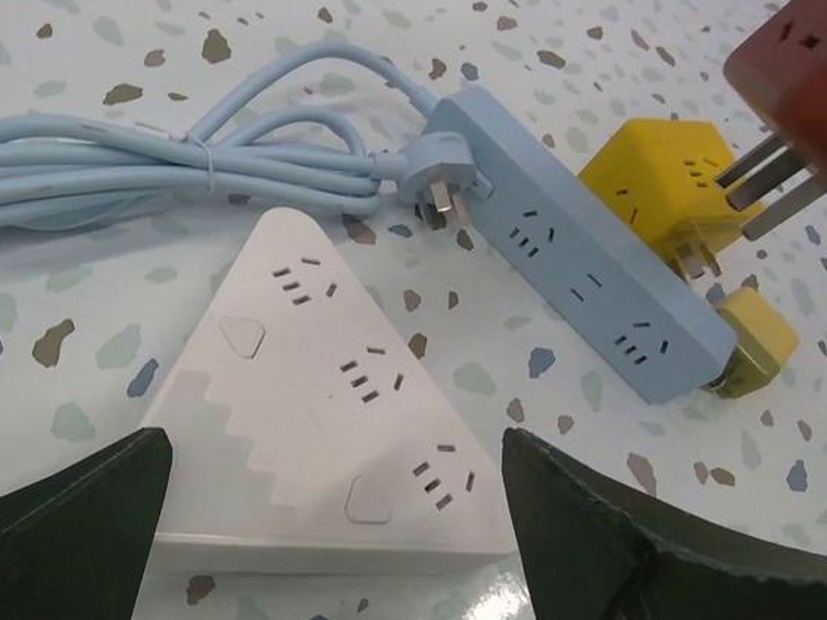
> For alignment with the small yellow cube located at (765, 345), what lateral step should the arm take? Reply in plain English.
Roughly 20.2 cm to the right for the small yellow cube located at (765, 345).
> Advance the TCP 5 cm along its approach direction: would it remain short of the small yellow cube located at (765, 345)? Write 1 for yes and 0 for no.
1
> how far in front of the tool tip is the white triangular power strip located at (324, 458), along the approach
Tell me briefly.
About 1.0 cm along the axis.
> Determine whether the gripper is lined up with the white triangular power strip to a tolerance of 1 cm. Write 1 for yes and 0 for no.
0
